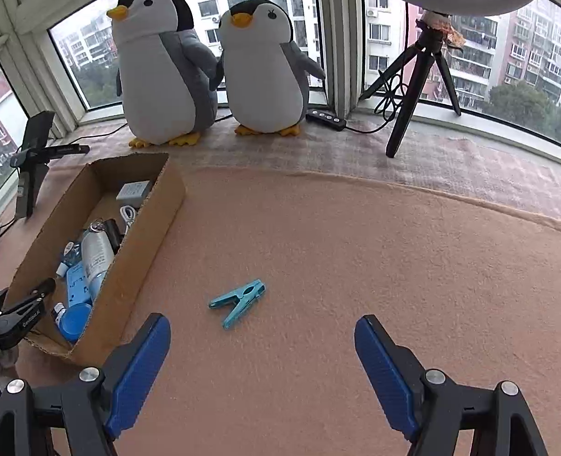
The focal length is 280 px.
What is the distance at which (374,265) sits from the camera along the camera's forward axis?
27.5 cm

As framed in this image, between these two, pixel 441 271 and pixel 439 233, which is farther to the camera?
pixel 439 233

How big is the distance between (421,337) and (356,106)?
0.377 metres

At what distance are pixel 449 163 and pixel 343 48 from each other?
0.748 feet

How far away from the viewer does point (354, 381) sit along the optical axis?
0.687ft

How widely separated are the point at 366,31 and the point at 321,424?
1.694 ft

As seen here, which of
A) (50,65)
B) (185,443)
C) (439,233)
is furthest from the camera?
(50,65)

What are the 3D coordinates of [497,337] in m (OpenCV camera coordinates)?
(0.220, 0.104, 0.207)

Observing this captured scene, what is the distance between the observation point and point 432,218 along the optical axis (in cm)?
30.3

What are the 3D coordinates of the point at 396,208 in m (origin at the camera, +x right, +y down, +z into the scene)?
(0.137, -0.024, 0.317)

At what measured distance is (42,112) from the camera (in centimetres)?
38.3

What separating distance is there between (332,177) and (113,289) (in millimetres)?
283

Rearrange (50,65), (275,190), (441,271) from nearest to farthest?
1. (441,271)
2. (275,190)
3. (50,65)

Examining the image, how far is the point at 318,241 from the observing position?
0.300 meters

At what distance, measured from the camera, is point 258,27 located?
30.2 cm

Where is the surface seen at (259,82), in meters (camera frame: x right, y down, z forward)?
(-0.026, -0.204, 0.361)

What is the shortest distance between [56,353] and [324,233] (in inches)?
11.74

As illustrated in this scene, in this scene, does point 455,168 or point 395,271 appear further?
point 455,168

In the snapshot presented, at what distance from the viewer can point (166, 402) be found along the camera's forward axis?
0.207 meters

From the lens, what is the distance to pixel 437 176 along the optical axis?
0.348m

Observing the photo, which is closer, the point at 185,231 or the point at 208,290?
the point at 208,290

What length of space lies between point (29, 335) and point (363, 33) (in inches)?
24.32

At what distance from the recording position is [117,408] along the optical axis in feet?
0.184
